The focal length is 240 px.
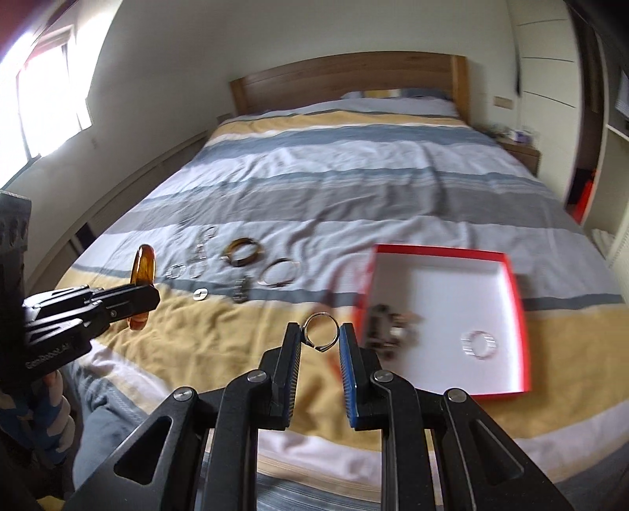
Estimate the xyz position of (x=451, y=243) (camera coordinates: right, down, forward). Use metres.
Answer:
(0.221, -0.041, 0.363)

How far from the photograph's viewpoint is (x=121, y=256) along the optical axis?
0.544 meters

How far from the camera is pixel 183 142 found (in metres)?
1.705

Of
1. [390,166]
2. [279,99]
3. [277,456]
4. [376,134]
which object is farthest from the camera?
[279,99]

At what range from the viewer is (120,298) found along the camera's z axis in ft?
0.386

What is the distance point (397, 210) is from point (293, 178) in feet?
1.147

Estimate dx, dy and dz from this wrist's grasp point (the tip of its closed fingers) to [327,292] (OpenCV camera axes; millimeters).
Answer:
(10, -2, 214)

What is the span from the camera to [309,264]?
1.316ft

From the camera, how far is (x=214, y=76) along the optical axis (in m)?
1.489

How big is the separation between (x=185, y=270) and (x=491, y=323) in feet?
1.773

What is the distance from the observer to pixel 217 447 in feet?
0.150

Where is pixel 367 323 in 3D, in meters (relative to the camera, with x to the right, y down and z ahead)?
(0.061, 0.071, 0.300)

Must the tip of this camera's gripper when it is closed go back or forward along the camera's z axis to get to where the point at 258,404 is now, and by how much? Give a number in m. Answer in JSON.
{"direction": "back", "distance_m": 0.060}

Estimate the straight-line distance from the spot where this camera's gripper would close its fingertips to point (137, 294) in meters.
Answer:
0.127

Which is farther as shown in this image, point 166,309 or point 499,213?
point 499,213

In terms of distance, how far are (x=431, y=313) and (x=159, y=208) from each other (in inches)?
36.13

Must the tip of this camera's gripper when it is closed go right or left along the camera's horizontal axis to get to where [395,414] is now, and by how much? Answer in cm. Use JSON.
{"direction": "right", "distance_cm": 2.1}

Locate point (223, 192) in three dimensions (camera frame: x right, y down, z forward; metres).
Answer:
(-0.306, -0.238, 0.699)

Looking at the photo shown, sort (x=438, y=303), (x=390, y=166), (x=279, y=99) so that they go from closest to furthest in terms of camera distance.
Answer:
(x=438, y=303), (x=390, y=166), (x=279, y=99)

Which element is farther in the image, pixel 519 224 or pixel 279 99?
pixel 279 99

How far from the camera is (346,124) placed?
1149mm

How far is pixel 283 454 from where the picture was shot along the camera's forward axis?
0.639 ft

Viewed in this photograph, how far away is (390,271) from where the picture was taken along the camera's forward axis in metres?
0.352

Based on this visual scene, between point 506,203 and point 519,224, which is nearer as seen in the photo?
point 519,224

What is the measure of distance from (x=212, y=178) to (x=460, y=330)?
953 millimetres

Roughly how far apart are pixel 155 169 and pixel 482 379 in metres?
2.166

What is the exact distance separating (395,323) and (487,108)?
199.1 cm
